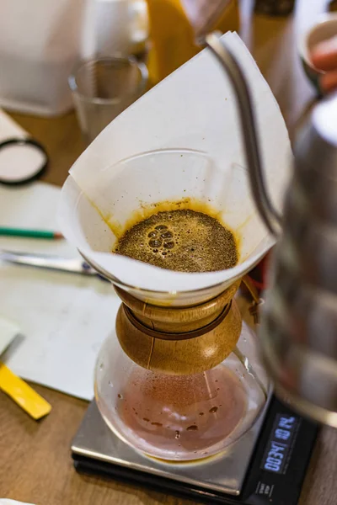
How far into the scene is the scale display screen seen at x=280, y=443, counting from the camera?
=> Around 25.7in
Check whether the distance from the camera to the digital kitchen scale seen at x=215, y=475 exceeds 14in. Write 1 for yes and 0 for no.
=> 1
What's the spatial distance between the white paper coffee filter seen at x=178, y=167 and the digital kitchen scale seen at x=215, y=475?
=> Around 8.1in
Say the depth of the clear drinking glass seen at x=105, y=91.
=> Around 37.5in
